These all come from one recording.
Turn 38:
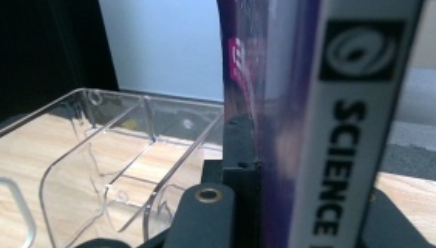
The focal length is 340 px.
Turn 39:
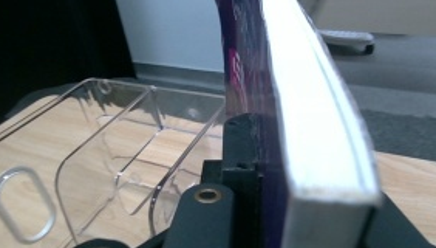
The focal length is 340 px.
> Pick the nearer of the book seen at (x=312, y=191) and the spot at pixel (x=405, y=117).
The book seen at (x=312, y=191).
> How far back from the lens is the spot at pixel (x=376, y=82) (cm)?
166.7cm.
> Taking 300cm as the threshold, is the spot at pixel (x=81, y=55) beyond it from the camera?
No.
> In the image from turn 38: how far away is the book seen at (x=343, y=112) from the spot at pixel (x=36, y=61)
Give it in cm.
171.8cm.
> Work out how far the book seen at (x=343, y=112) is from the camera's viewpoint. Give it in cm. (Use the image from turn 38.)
3.7cm.
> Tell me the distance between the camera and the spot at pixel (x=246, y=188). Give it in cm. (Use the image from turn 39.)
8.0cm.
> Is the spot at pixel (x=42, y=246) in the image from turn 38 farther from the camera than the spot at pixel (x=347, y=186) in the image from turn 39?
Yes.
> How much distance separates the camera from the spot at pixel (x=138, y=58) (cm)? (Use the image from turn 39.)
199.6cm.
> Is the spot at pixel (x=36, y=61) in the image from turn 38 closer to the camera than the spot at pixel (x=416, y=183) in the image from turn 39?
No.
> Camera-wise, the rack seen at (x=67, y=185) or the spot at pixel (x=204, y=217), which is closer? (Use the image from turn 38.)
The spot at pixel (x=204, y=217).
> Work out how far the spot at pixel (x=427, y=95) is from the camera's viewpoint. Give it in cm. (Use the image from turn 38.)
176.6cm.
